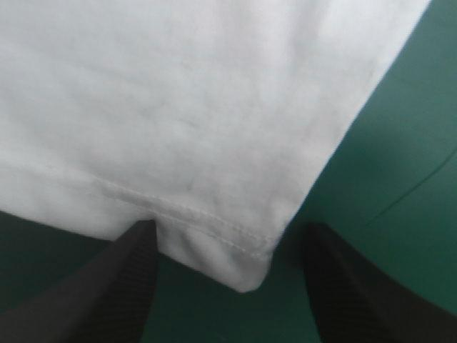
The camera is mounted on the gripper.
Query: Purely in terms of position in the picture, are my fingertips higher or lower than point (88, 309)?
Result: higher
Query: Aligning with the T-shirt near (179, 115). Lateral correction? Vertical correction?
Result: left 2cm, up 5cm
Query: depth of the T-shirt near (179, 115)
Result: 10cm
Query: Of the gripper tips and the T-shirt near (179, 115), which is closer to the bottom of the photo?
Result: the gripper tips
